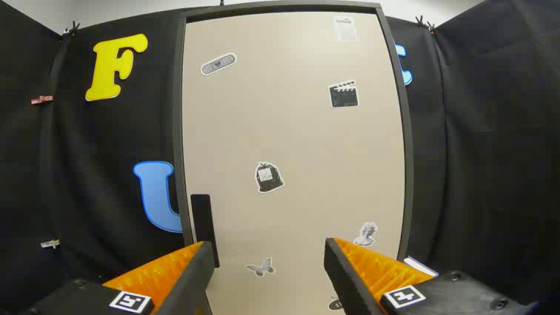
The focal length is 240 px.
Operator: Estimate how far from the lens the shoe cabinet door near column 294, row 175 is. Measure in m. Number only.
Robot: 0.343
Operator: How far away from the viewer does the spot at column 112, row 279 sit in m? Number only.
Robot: 0.675
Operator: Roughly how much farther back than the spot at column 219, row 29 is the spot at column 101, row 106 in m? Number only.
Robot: 0.352
